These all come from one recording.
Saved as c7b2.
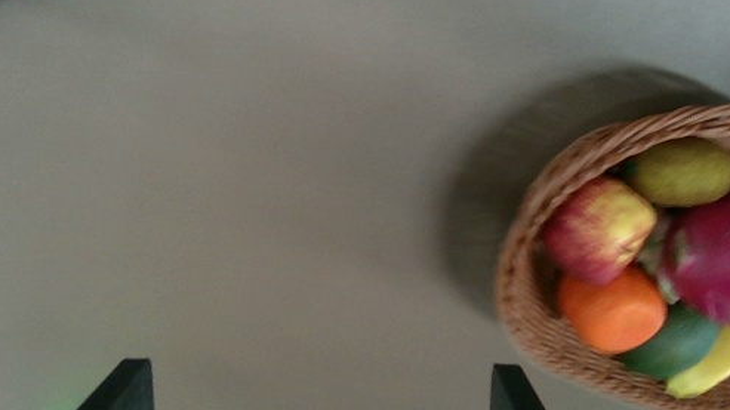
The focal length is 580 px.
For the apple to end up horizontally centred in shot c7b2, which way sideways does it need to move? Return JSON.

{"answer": "left"}

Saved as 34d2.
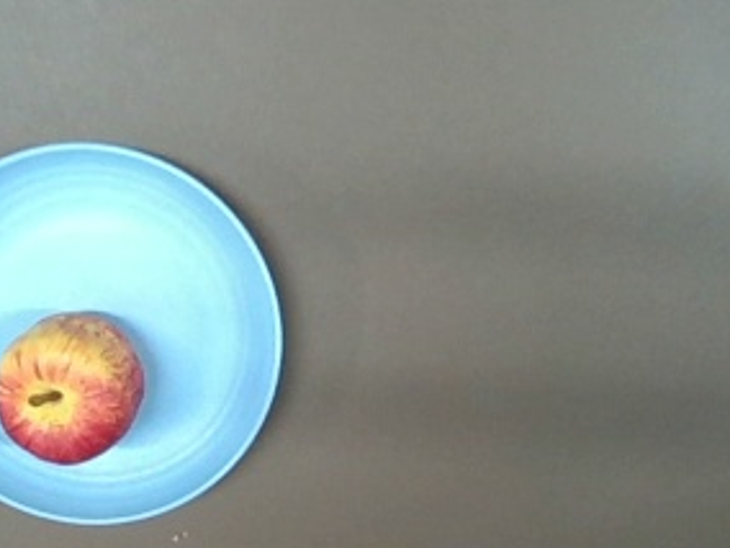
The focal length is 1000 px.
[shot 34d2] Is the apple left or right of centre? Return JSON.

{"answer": "left"}

